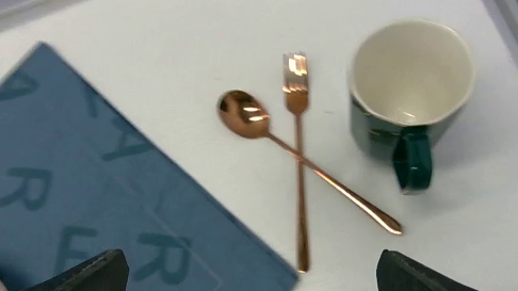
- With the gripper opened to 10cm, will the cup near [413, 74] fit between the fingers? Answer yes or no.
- yes
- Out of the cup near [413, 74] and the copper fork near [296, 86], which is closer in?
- the cup
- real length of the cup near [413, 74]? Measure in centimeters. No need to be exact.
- about 11cm
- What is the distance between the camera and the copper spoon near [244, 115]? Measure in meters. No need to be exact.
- about 0.40m
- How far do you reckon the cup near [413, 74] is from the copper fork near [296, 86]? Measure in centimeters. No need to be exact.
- about 14cm
